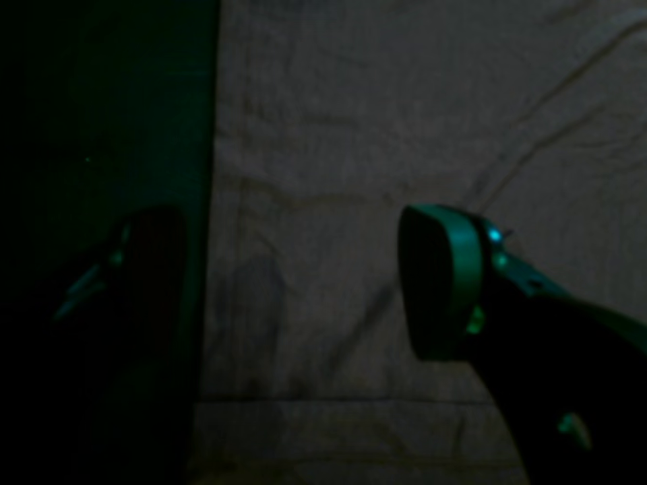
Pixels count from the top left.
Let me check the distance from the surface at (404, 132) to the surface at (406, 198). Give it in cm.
4 cm
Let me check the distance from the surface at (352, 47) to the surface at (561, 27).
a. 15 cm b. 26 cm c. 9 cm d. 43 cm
a
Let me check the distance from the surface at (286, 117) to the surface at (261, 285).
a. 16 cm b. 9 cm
b
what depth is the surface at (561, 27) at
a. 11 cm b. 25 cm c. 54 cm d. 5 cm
b
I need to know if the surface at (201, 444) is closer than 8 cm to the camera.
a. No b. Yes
a
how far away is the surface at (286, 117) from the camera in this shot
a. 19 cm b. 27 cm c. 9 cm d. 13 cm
a
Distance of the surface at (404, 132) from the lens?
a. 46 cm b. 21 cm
b
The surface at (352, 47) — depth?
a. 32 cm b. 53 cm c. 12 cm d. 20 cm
d
